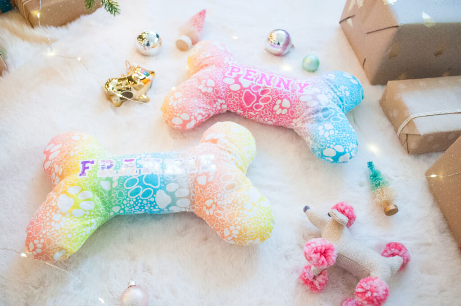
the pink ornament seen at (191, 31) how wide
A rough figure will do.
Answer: 5 centimetres
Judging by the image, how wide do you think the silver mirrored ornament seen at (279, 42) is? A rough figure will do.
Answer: 6 centimetres
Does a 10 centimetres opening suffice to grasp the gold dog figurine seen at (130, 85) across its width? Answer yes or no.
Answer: yes
